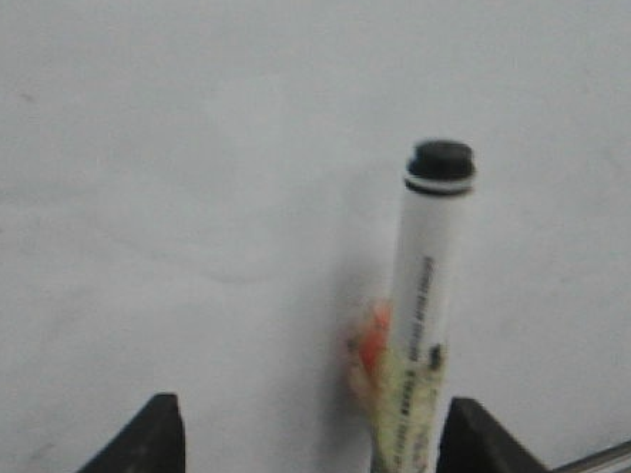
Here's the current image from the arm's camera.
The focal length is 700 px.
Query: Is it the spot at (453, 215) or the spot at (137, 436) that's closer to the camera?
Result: Going with the spot at (137, 436).
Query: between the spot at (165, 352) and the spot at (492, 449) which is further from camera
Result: The spot at (165, 352) is further.
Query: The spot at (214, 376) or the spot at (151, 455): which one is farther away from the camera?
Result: It would be the spot at (214, 376).
